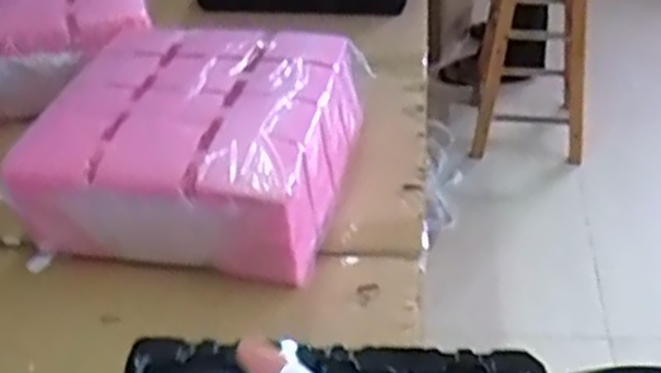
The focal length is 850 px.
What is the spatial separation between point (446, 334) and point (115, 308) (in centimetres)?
111.8

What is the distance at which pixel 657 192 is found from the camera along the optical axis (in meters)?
1.905

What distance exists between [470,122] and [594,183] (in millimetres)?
367

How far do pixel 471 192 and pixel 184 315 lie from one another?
1294 mm

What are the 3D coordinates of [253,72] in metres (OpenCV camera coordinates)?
(-0.086, -0.127, 0.948)

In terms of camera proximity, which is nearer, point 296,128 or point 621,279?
point 296,128

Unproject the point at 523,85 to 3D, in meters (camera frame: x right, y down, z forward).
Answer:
(0.510, -0.266, 2.220)

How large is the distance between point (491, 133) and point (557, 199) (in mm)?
248

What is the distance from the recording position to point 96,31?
3.541 ft

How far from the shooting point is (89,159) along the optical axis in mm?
824

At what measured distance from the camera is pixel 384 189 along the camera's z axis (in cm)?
97.4

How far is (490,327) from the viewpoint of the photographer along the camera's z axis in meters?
1.807

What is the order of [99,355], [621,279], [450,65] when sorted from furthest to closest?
[450,65] > [621,279] > [99,355]

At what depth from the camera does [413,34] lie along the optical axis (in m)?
1.303

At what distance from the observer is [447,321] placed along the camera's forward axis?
185.0 cm

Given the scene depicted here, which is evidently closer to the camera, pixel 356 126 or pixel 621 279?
pixel 356 126

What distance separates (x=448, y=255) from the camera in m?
1.891

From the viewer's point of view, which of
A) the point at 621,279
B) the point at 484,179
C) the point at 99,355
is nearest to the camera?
the point at 99,355

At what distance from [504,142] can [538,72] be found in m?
0.236

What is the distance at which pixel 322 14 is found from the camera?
1.333 meters

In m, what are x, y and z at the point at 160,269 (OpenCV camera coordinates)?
(-0.176, 0.086, 0.879)

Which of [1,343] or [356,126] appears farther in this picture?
[356,126]

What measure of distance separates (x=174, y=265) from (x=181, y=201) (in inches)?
3.67
